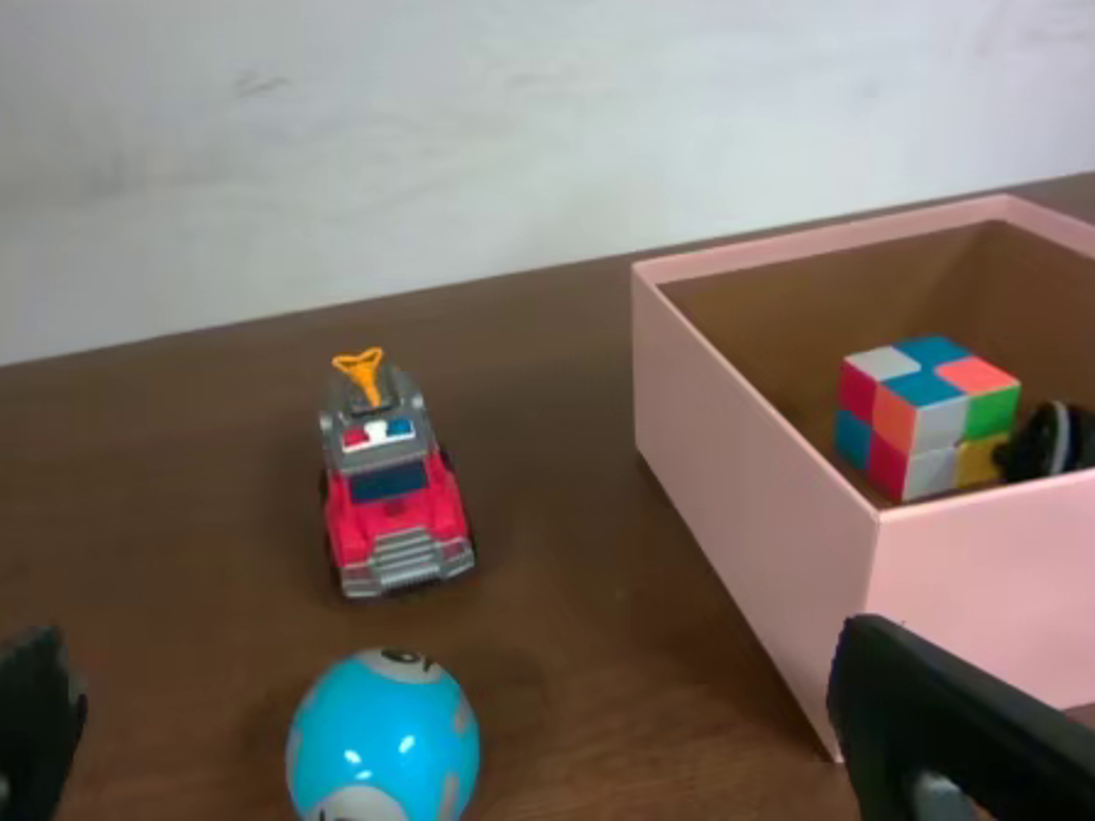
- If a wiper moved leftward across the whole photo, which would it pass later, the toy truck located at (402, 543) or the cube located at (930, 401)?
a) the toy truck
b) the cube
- a)
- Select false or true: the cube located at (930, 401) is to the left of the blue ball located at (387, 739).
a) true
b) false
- b)
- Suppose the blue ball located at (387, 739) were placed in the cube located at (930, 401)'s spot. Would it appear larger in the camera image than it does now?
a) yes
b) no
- b)
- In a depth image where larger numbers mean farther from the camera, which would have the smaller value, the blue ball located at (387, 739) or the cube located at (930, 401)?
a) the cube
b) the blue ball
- b)
